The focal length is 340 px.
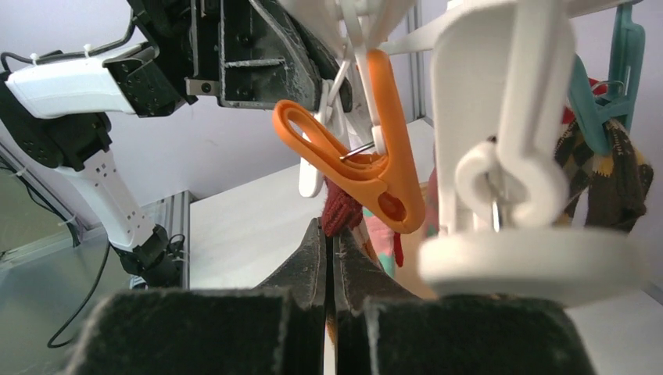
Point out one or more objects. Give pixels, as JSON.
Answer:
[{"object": "orange clip", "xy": [375, 168]}, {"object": "brown diamond-patterned sock", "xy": [606, 168]}]

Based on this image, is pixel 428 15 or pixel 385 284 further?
pixel 428 15

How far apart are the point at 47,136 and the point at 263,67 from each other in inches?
15.50

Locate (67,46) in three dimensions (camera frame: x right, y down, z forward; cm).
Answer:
(-54.8, -29.0, 68.4)

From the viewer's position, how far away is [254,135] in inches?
36.71

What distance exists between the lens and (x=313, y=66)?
0.161 m

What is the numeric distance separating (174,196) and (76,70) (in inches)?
26.01

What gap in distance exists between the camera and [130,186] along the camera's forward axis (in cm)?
90.6

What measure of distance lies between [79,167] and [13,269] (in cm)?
66.2

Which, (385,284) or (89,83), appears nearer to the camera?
(385,284)

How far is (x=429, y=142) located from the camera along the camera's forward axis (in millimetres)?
918

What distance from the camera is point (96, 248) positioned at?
33.72 inches

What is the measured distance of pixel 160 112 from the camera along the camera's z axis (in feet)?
1.074

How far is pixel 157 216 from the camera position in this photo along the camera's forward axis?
35.28 inches

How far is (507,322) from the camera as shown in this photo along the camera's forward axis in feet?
0.106

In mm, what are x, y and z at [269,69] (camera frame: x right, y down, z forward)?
(-37, -67, 189)

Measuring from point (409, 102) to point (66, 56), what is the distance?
849 mm

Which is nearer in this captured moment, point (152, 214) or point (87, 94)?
point (87, 94)
